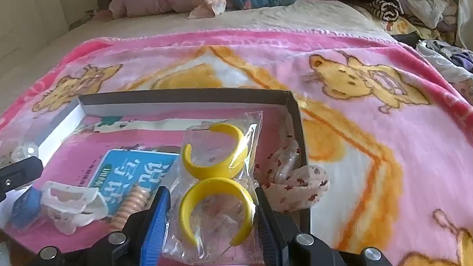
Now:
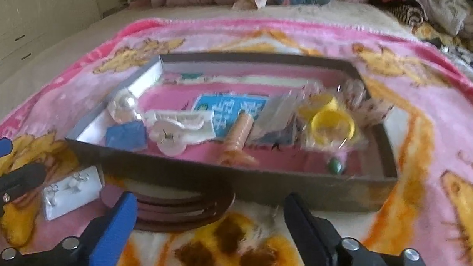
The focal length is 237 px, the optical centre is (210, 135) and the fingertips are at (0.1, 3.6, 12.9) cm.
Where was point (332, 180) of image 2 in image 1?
out of view
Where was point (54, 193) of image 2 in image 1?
out of view
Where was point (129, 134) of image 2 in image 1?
[26, 210]
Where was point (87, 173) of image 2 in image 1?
[0, 249]
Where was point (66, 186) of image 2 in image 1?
out of view
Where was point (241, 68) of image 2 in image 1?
[164, 107]
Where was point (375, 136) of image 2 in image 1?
[300, 224]
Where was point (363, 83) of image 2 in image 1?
[300, 134]
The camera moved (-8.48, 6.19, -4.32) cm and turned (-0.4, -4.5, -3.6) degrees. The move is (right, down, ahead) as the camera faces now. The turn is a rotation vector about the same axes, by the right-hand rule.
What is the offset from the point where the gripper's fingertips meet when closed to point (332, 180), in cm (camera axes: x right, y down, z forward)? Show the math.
In image 1: out of view, so can't triangulate
Estimated depth ≈ 13.7 cm
Right of the camera ≈ 7.9 cm
Down from the camera ≈ 2.9 cm
From the fingertips = (right, down, depth) − fingertips = (7.9, 2.9, 13.7) − (0.1, 3.6, 12.9) = (7.8, -0.7, 0.8) cm
Is that point where the fingertips would close? no
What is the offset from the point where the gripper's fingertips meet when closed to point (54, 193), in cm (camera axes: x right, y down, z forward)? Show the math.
In image 1: out of view, so can't triangulate
Estimated depth ≈ 18.1 cm
Right of the camera ≈ -14.5 cm
Down from the camera ≈ 5.4 cm
From the fingertips = (right, down, depth) − fingertips = (-14.5, 5.4, 18.1) − (0.1, 3.6, 12.9) = (-14.6, 1.8, 5.2) cm
Is that point where the fingertips would close? no
